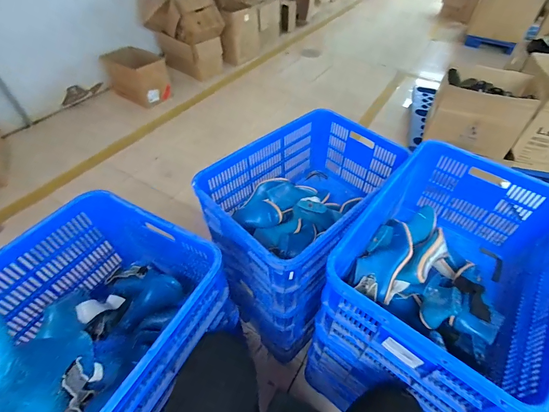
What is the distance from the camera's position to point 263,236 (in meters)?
0.95

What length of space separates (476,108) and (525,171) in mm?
806

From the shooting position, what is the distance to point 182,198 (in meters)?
2.15

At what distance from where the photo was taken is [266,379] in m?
1.36

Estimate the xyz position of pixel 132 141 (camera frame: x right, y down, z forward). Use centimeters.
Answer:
(-117.6, -55.1, 253.9)

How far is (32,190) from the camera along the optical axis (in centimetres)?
233.7

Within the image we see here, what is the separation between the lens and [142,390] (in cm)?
55.2

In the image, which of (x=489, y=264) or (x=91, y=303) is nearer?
(x=91, y=303)

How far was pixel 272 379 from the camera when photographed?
4.388 feet

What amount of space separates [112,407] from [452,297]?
718 millimetres

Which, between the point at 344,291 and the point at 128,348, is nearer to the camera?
the point at 344,291

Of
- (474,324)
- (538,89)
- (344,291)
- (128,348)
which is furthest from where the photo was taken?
(538,89)

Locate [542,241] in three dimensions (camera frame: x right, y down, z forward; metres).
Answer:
(0.747, 0.098, 0.757)

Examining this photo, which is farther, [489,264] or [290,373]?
[290,373]

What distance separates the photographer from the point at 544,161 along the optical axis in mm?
1856

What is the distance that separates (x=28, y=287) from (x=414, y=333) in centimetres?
87.2

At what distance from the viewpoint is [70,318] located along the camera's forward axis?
30.94 inches

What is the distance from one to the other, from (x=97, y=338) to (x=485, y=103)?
6.612 ft

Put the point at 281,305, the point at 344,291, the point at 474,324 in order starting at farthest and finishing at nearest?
the point at 281,305
the point at 474,324
the point at 344,291

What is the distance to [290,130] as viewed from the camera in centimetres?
107.6

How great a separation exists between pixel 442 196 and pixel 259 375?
1125 mm

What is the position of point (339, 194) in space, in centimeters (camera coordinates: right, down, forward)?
(29.5, -5.4, 127.2)

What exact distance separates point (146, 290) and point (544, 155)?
2464 millimetres
